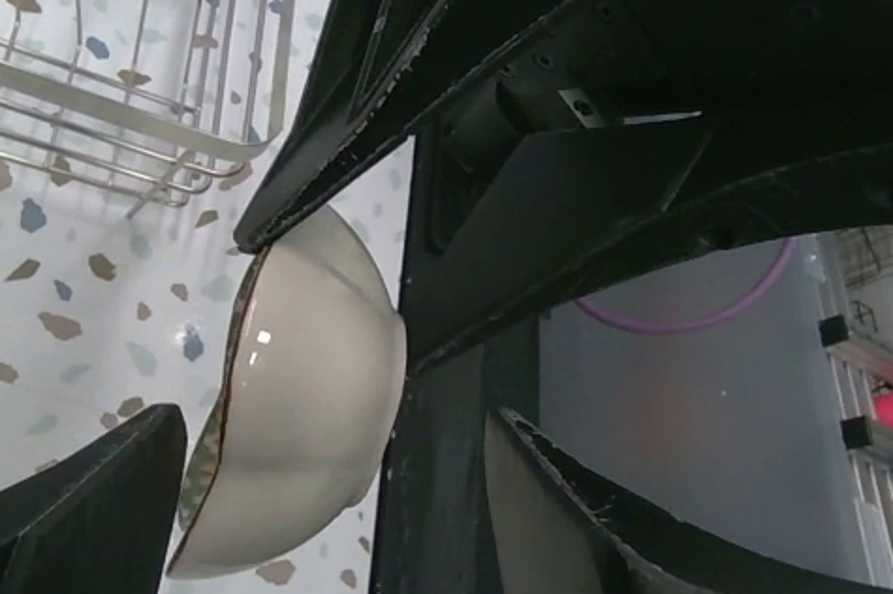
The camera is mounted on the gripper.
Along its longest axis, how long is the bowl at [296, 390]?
Around 78 millimeters, longest side.

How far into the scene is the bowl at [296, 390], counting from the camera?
Depth: 144 millimeters.

